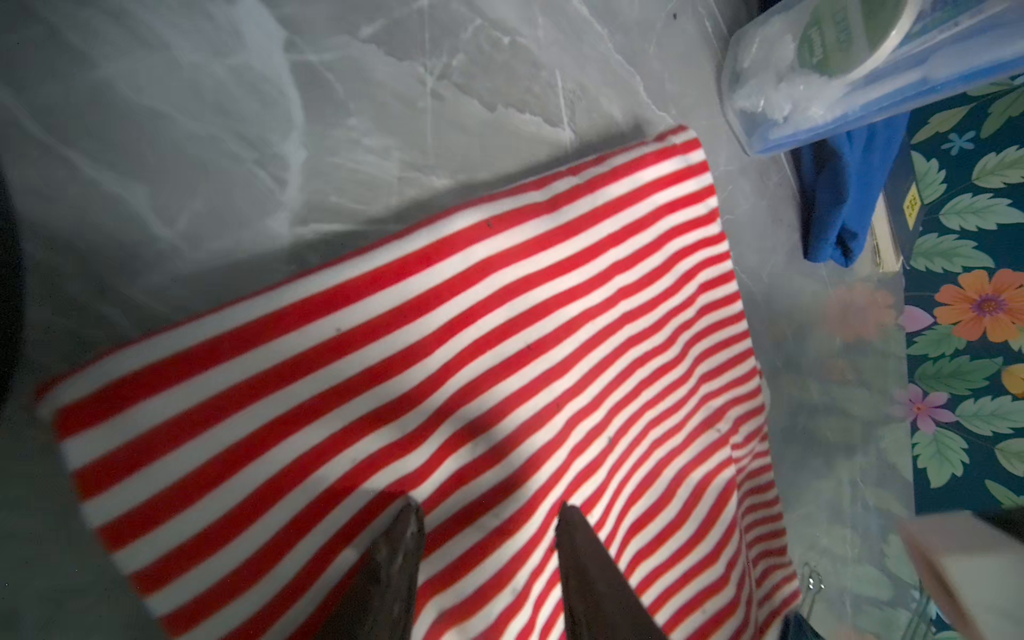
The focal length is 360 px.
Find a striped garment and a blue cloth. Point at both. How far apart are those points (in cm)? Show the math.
Striped garment: at (513, 363), depth ≈ 11.8 cm
Blue cloth: at (844, 165), depth ≈ 23.9 cm
Gap in the image plane ≈ 25.5 cm
Depth gap = 23.9 - 11.8 = 12.1 cm
Distance = √(gap in the image plane² + depth gap²) = √(25.5² + 12.1²) = 28.2 cm
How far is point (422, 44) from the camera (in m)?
0.11
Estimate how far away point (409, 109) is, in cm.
10.6
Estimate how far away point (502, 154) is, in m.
0.12
